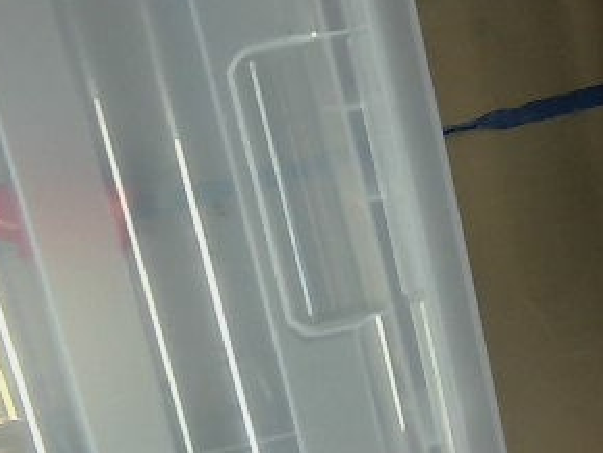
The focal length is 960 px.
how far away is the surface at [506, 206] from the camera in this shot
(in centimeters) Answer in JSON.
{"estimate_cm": 45.9}

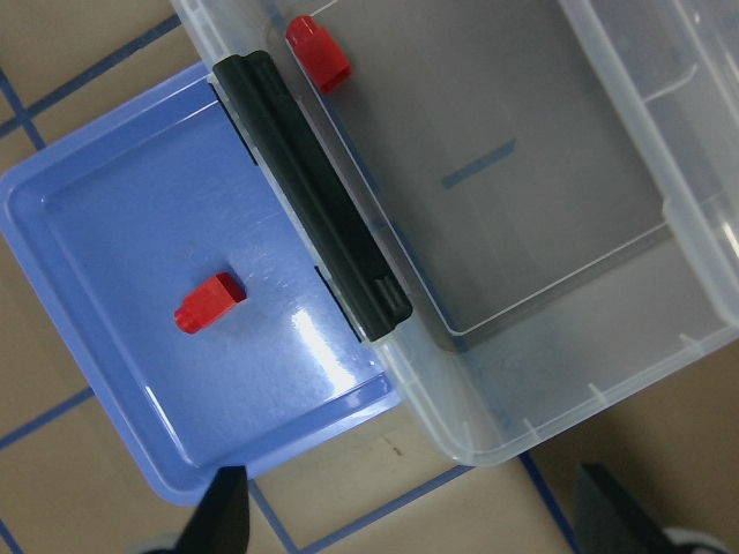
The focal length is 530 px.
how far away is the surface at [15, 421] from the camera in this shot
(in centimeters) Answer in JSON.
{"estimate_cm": 50.7}

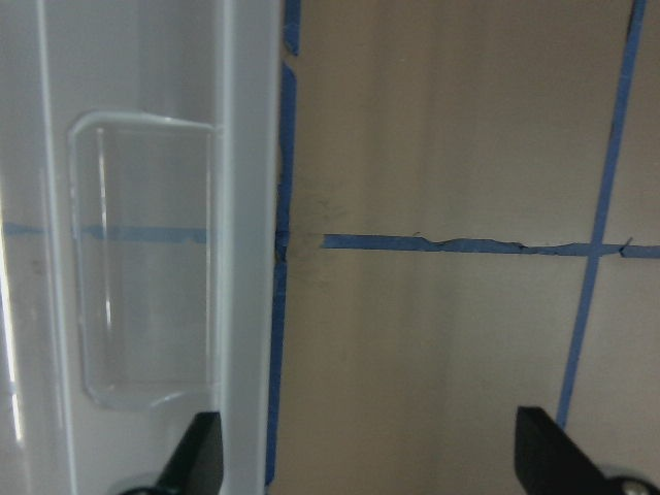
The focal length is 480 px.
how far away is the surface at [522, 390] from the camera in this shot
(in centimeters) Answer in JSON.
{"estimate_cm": 38.3}

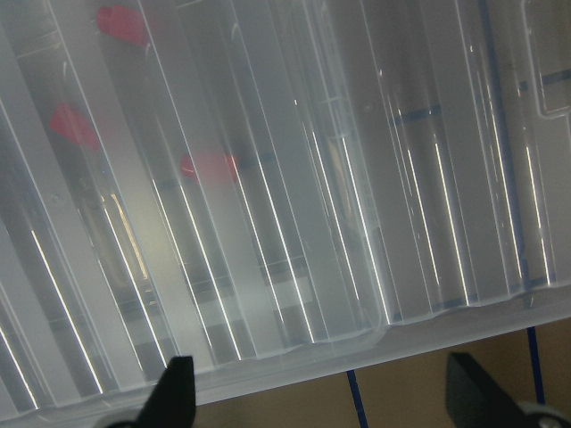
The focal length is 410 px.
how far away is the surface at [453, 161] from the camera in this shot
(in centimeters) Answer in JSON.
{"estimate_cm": 31.1}

